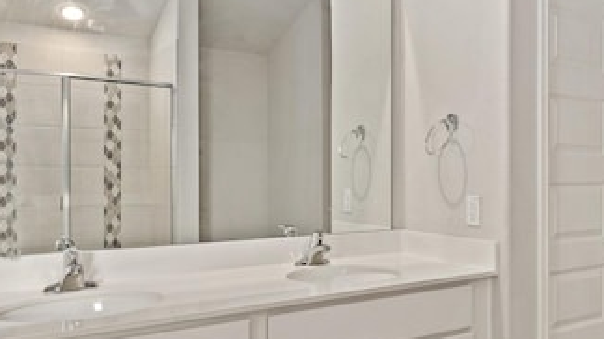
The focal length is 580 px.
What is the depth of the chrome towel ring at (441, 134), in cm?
235.5
